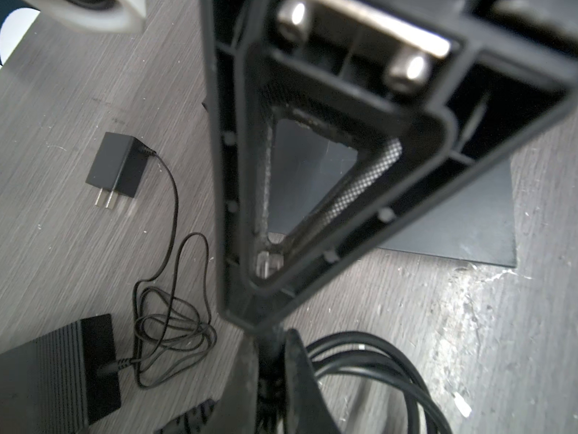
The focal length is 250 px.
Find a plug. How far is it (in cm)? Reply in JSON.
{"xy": [122, 156], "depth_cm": 22.0}
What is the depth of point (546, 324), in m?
0.151
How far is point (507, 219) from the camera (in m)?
0.148
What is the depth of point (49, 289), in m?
0.231
